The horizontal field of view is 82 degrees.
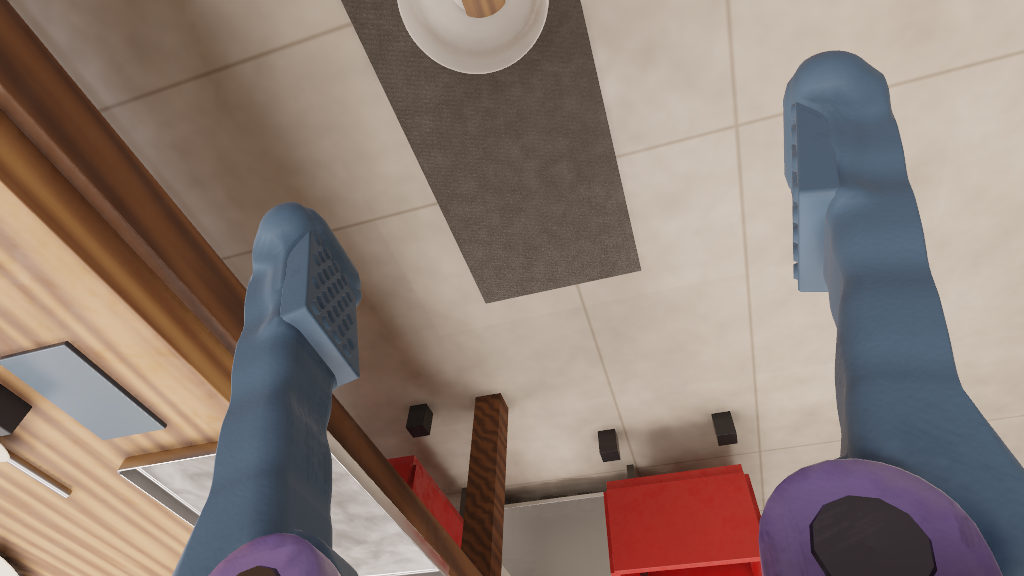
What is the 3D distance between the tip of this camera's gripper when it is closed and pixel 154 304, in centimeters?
71.4

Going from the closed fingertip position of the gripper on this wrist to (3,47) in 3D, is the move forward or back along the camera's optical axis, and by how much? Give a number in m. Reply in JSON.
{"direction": "forward", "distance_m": 0.433}

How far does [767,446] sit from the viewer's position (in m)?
2.372

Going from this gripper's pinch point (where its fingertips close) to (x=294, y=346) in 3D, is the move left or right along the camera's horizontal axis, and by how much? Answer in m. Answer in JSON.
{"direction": "left", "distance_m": 0.047}

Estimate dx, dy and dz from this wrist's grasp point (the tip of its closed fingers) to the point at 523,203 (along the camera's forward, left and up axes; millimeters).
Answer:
(1488, -25, 211)

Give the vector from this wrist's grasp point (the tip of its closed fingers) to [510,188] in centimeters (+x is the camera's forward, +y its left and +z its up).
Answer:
(145.7, 1.1, 24.7)

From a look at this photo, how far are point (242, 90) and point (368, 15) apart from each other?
384 millimetres

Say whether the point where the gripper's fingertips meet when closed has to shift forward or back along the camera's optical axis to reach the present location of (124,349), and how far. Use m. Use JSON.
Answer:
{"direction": "forward", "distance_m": 0.583}

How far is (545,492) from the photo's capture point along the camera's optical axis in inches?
105.13

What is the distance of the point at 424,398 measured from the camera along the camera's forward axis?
87.88 inches

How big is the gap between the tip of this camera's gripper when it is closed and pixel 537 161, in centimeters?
143.4

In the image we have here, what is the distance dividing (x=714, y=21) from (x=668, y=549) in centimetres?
157.1

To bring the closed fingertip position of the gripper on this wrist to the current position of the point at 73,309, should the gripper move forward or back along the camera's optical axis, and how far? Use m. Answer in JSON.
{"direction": "forward", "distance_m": 0.539}

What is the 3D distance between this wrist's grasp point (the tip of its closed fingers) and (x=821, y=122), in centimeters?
5.7

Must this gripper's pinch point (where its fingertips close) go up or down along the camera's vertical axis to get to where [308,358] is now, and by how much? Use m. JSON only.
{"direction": "down", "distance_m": 0.036}

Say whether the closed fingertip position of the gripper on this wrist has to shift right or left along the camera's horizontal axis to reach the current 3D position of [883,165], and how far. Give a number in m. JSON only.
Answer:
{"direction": "right", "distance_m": 0.050}

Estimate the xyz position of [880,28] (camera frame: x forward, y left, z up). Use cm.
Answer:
(129.1, -81.1, 57.1)

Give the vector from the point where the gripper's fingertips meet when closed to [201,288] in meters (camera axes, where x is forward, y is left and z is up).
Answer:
(0.617, 0.404, -0.024)

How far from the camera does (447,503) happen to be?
2281 millimetres

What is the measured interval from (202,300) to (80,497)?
1.677 ft
